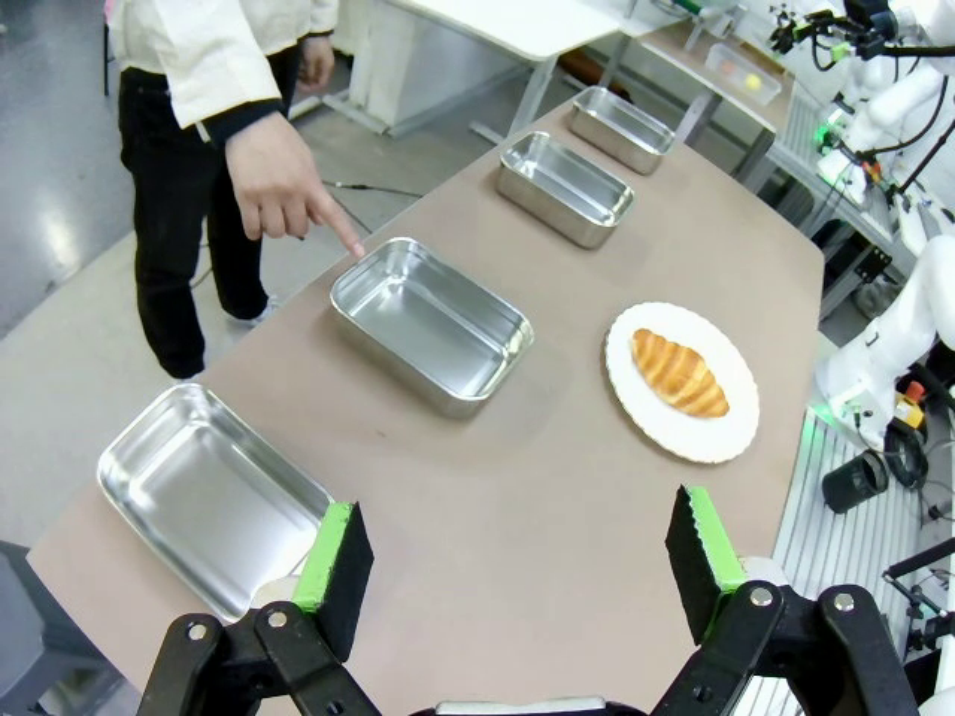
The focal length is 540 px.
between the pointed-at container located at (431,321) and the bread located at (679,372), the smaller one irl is the bread.
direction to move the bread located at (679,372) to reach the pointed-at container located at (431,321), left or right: left
